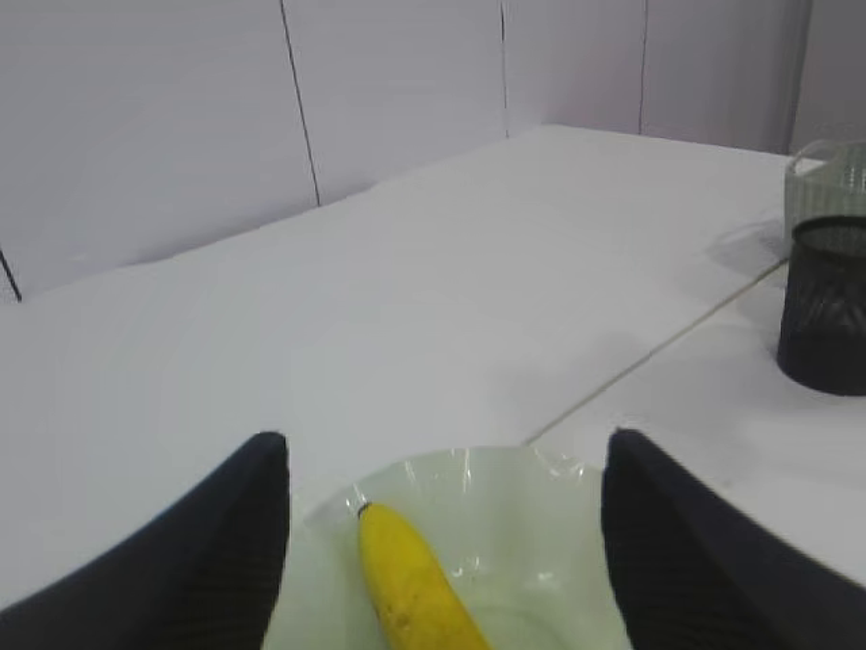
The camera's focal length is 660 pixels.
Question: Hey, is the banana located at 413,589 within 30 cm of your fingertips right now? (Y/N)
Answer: Y

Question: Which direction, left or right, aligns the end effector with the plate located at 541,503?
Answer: right

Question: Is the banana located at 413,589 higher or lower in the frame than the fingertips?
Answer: lower

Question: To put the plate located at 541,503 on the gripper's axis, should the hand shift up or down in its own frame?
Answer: down

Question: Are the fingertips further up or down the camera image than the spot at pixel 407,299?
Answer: down

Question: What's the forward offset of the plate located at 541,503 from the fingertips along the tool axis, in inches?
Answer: 7.9 in

